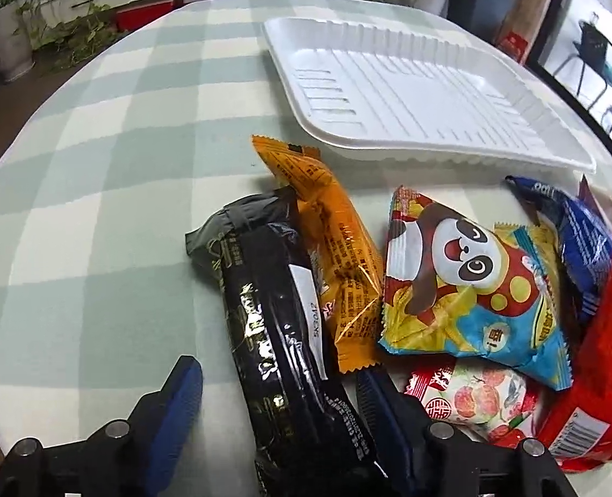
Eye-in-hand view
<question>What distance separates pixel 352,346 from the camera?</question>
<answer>About 11.2 cm from the camera.</answer>
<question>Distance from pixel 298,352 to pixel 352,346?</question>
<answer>Somewhere around 2.5 cm.</answer>
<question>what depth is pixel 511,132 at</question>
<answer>The camera is 25.2 cm from pixel 511,132.</answer>
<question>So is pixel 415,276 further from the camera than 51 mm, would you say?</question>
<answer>yep</answer>
